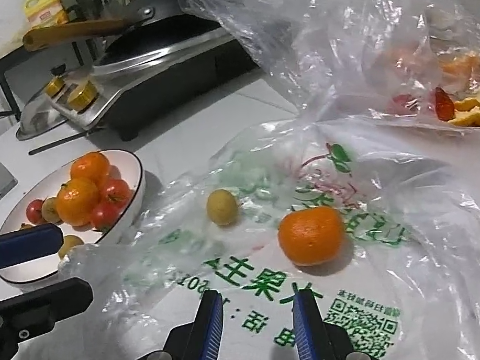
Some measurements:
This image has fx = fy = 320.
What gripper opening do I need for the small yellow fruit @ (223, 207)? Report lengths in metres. Around 0.025 m, I'd say.
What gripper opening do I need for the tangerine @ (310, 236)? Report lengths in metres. Around 0.041 m, I'd say.
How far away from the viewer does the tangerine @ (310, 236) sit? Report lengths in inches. Somewhere near 7.2 in.
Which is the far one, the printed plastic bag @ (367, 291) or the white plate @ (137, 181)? The white plate lies farther out.
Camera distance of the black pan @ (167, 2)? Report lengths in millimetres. About 458 mm from the camera.
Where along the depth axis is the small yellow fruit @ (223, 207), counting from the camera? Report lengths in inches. Around 9.2 in.
